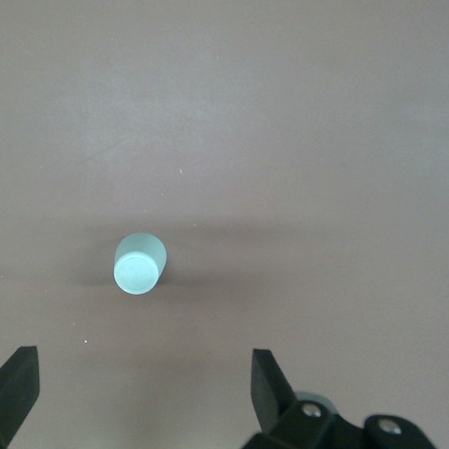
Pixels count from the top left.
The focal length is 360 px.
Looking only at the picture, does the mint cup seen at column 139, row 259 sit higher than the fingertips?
Yes
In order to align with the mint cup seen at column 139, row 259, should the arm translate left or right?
Left
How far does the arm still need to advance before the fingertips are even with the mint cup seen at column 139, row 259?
11.3 in
